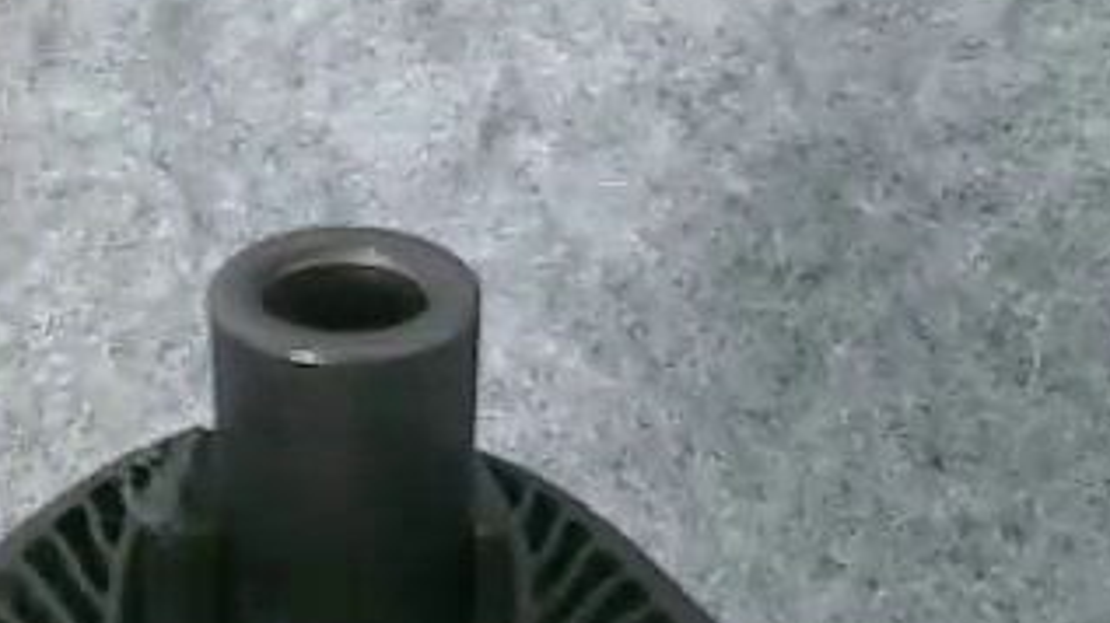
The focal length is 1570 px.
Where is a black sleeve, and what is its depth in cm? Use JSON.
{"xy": [337, 470], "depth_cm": 11.2}
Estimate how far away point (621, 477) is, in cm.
22.6
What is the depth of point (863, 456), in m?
0.218
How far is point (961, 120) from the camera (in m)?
0.232
